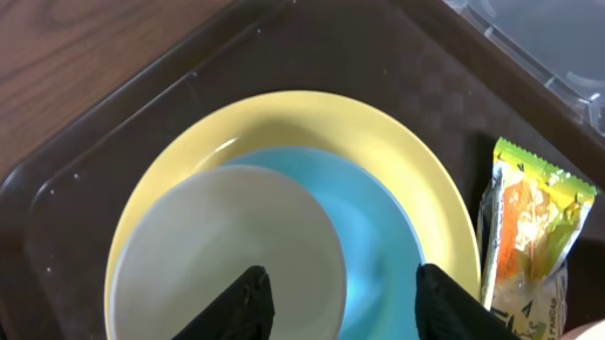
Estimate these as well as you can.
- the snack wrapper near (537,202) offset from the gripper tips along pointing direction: 8.6cm.
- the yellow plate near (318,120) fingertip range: 12.9cm.
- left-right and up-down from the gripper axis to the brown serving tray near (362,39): Right 1.6cm; up 3.0cm.
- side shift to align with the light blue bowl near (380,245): Right 2.0cm.
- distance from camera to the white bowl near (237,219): 13.2cm.
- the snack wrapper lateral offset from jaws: Right 9.9cm.
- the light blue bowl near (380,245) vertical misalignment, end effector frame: Down 4.1cm.
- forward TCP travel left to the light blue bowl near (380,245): 6.4cm.
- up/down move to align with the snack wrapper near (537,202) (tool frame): Down 3.3cm.
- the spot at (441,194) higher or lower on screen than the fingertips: Higher.
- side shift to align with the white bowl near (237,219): Left 3.4cm.
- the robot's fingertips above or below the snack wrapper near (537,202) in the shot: Below.
